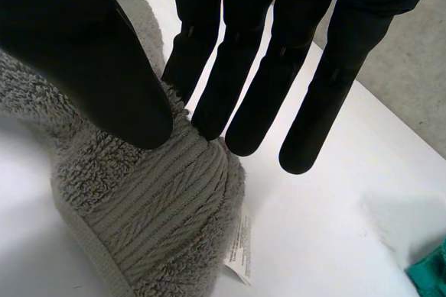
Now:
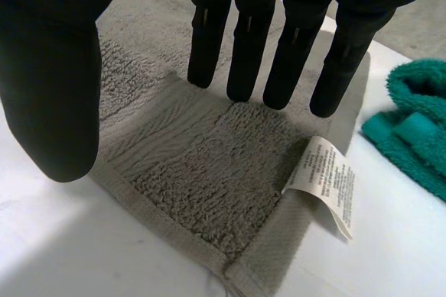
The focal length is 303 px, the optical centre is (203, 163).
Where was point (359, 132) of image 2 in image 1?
[405, 270]
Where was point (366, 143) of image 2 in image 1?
[407, 283]
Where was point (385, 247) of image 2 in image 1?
out of view
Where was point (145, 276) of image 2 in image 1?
out of view
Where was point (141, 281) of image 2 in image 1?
out of view
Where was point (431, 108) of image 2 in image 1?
out of view
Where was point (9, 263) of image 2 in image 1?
out of view
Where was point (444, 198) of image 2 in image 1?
out of view
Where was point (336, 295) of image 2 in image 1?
out of view
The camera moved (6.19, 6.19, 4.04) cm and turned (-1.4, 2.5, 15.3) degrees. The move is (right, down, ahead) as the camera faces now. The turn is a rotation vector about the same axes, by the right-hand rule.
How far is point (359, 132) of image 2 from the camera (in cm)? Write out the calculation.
Match in image 1: (405, 270)
Lens distortion: small
Corrected for the turn = (405, 270) rotated by (1.4, -2.5, -15.3) degrees = (405, 206)
Parallax in y = 206 − 132 = 74 px
Pixels from centre = 206 − 163 = 43 px
Depth = (focal length × move down − pixels from centre × move ahead) ÷ parallax = (303 × 6.19 − 43 × 4.04) ÷ 74 = (1875.57 − 173.72) ÷ 74 = 1701.85 ÷ 74 = 23.0 cm
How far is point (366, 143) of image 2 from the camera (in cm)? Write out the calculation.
Match in image 1: (407, 283)
Lens distortion: small
Corrected for the turn = (407, 283) rotated by (1.4, -2.5, -15.3) degrees = (409, 217)
Parallax in y = 217 − 143 = 74 px
Pixels from centre = 217 − 163 = 54 px
Depth = (focal length × move down − pixels from centre × move ahead) ÷ parallax = (303 × 6.19 − 54 × 4.04) ÷ 74 = (1875.57 − 218.16) ÷ 74 = 1657.41 ÷ 74 = 22.4 cm
